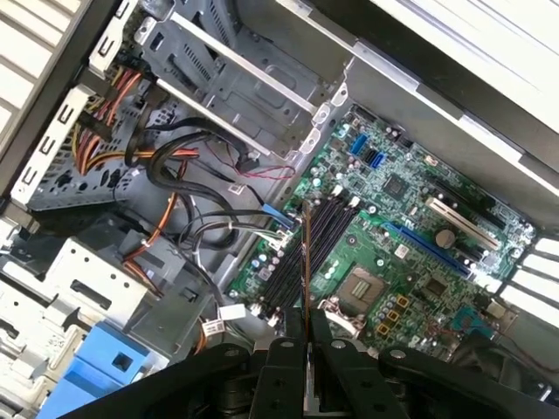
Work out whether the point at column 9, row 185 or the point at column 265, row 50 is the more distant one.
point at column 265, row 50

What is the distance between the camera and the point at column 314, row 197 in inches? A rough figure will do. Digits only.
14

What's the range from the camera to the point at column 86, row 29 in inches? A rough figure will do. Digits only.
8

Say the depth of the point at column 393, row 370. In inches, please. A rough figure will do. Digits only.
4

